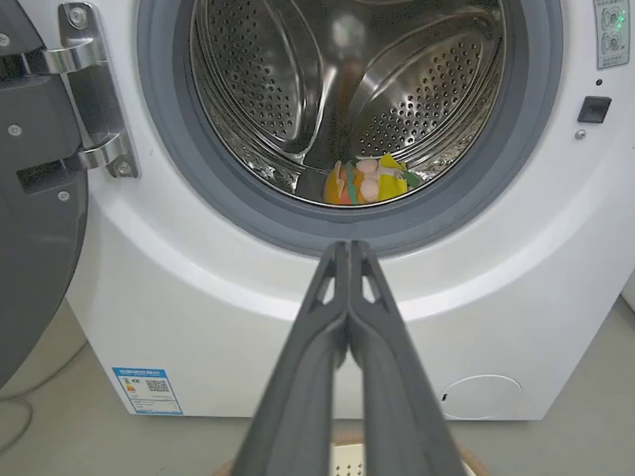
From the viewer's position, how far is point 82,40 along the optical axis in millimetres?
302

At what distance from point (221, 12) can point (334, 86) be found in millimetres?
210

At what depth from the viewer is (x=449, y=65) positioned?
630mm

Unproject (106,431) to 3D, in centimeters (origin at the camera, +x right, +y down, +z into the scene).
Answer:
(-31.3, 28.8, 60.2)

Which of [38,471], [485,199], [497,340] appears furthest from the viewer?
[38,471]

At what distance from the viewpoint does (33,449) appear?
58.4 centimetres

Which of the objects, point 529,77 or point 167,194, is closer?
point 529,77

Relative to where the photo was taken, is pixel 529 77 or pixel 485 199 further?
pixel 485 199

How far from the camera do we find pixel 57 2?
0.290m

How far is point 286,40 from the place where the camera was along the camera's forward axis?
63.6 centimetres

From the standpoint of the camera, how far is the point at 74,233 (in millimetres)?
333

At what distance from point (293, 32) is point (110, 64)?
39.0cm

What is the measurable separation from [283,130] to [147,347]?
0.423m

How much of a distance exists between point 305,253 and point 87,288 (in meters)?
0.238

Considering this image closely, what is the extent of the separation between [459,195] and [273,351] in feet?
0.938

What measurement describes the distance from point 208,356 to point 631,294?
32.15 inches

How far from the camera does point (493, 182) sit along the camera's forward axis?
347 mm

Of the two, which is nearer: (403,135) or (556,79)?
(556,79)

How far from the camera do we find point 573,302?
401mm

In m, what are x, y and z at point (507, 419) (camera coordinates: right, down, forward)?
(0.280, 0.271, 0.548)

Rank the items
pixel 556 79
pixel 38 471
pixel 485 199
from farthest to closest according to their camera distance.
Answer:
pixel 38 471
pixel 485 199
pixel 556 79

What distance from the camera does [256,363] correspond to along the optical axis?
497mm

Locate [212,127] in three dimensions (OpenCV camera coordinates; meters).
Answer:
(-0.114, -0.120, 0.429)
